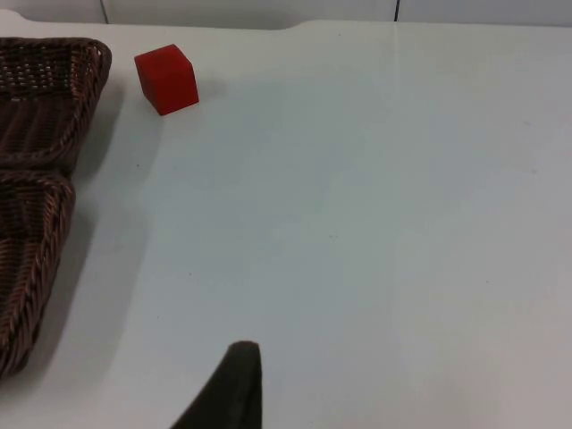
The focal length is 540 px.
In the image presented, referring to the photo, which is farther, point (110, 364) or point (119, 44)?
point (119, 44)

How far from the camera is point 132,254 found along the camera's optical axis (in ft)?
1.586

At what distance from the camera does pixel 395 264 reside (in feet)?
1.545

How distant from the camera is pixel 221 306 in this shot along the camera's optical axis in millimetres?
447

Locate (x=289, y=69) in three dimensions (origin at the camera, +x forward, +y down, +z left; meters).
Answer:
(0.664, -0.196, -0.005)

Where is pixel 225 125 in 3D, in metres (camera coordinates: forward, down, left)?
(0.598, -0.115, 0.065)

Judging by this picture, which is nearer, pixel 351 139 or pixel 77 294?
pixel 77 294

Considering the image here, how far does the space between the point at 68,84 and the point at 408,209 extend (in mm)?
389

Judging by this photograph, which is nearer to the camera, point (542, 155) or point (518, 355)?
point (518, 355)

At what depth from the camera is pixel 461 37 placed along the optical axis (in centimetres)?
70.3

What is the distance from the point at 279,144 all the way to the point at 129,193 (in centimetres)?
16.2

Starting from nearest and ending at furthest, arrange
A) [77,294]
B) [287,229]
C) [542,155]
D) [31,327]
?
[31,327], [77,294], [287,229], [542,155]

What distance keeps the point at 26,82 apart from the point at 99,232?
0.222 meters

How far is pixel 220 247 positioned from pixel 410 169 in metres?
0.208

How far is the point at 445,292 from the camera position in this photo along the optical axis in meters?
0.452

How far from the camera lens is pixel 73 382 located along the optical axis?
40.7 centimetres

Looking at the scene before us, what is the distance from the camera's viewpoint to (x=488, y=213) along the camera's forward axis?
50.8 centimetres

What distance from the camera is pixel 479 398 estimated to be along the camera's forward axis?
1.289 ft

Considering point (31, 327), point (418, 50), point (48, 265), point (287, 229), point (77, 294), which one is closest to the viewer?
point (31, 327)

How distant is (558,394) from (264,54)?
49.8cm

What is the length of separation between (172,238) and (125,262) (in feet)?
0.152

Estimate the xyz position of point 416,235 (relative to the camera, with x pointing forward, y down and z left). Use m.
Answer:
(0.492, 0.005, -0.118)

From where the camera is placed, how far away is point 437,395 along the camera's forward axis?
39.4 centimetres
